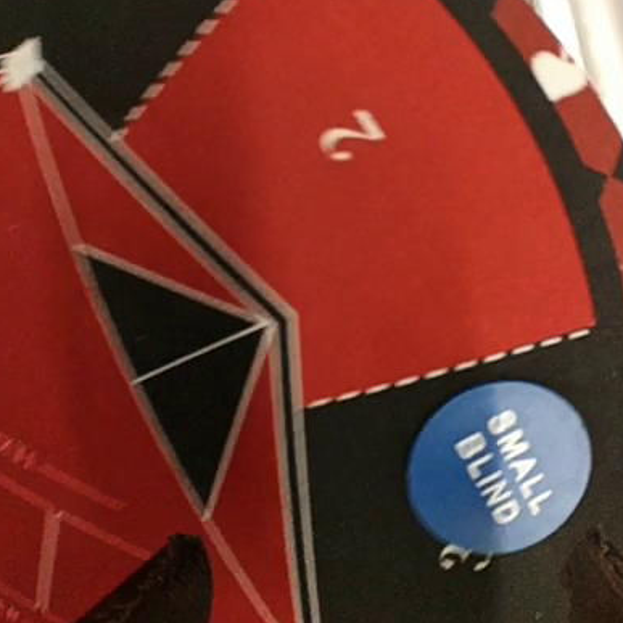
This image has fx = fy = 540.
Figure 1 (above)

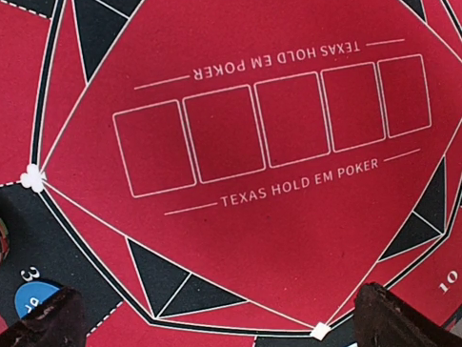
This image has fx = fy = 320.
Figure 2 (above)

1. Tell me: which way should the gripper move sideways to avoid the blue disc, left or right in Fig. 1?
left
